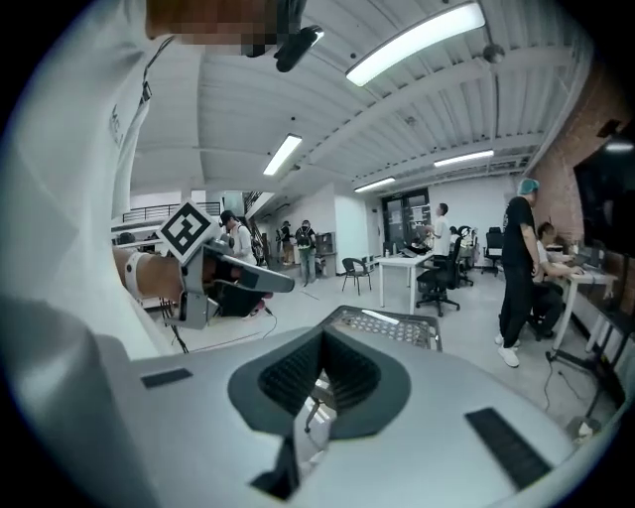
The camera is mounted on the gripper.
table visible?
Yes
